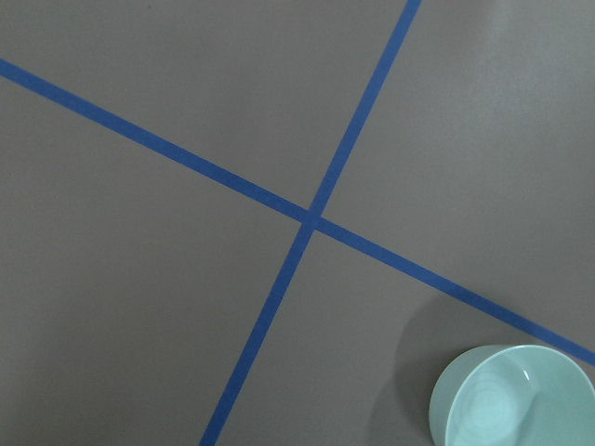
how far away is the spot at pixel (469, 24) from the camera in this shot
Close to 33.1cm.
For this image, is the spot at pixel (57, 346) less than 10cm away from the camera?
No.
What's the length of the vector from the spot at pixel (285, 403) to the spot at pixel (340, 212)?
Approximately 13.8cm.
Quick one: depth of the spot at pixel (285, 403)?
Around 29.7cm.
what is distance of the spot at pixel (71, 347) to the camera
Looks like 27.3cm.
